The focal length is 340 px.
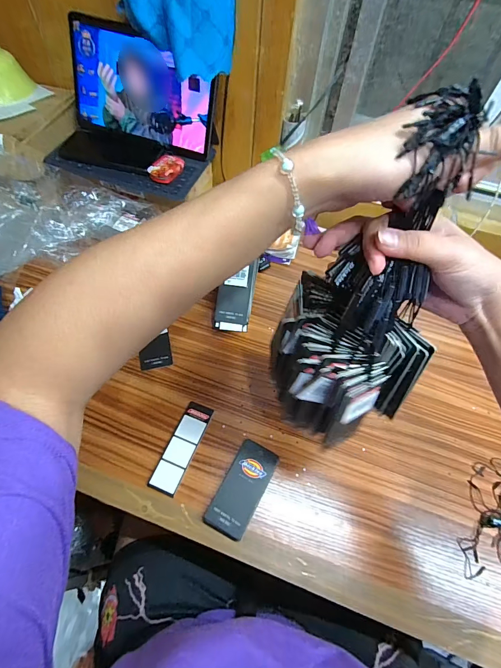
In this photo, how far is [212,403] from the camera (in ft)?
1.637

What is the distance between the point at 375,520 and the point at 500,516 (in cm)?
16.5

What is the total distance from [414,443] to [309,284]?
311 mm

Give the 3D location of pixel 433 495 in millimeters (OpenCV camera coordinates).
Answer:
(242, 213, 452)

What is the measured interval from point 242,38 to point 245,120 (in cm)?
11.6

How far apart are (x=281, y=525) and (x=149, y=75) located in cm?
73.1

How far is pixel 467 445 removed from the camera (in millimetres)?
488

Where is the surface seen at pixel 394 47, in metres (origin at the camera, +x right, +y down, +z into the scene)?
(0.277, -0.552, 0.659)

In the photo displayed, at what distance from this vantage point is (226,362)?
54.4 centimetres

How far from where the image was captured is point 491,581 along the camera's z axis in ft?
1.321

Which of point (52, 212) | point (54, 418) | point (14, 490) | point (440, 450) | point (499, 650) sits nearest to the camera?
point (14, 490)

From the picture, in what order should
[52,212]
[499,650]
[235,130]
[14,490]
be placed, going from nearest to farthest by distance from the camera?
1. [14,490]
2. [499,650]
3. [52,212]
4. [235,130]

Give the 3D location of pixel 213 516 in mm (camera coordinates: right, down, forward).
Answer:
(-44, 222, 413)

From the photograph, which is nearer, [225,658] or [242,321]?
[225,658]

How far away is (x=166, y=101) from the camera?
1.965ft

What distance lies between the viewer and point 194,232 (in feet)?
0.605

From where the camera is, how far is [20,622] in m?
0.139

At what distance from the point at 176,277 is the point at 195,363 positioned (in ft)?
1.202

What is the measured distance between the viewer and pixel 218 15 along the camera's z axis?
429 mm

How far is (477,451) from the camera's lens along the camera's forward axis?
481 millimetres

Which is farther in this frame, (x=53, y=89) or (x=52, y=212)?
(x=53, y=89)

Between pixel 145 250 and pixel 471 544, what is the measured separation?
0.510m

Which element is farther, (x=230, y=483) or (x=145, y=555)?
(x=145, y=555)
